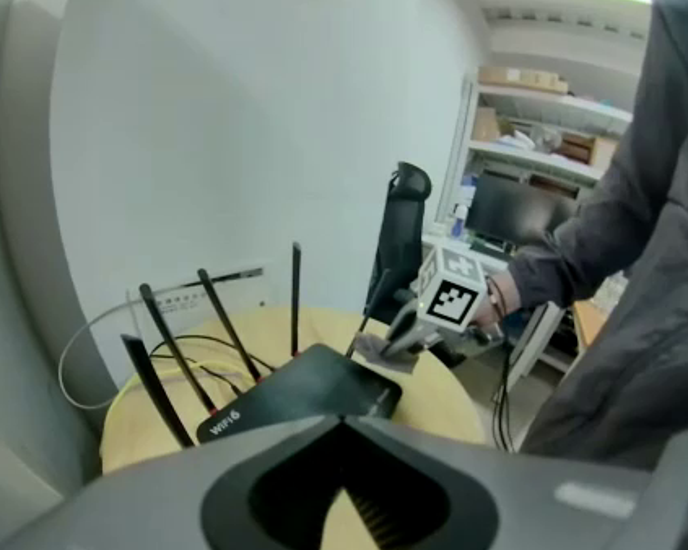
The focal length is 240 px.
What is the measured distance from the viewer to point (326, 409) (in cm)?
28.5

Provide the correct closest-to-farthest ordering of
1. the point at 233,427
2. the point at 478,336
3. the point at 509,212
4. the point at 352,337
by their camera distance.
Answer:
the point at 233,427 < the point at 478,336 < the point at 352,337 < the point at 509,212

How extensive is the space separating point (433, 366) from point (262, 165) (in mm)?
542

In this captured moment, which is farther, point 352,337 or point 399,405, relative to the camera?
point 352,337

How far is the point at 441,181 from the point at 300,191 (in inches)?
52.79

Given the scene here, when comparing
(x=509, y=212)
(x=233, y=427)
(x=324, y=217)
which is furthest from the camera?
(x=509, y=212)

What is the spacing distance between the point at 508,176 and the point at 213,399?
235.9cm

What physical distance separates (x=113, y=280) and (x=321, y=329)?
0.428 metres

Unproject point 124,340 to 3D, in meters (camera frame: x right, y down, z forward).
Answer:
(-0.144, 0.039, 0.124)

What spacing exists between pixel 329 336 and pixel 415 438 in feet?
1.427

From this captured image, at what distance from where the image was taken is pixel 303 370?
344 mm

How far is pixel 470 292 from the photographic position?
27.1 centimetres

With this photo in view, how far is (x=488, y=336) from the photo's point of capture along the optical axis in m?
0.322

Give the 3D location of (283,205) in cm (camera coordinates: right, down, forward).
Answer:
(-14.1, -16.6, 57.2)

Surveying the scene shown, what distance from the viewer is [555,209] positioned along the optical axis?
44.23 inches

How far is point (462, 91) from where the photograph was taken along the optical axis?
4.560ft

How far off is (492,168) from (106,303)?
2.415 meters

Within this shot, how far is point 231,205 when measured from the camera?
1.576 feet

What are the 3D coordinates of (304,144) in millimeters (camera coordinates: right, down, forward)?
(-89, -311, 550)

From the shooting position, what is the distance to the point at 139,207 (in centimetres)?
35.2

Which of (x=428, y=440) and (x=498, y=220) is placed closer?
(x=428, y=440)

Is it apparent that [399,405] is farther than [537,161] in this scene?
No

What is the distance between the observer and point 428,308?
0.942 ft
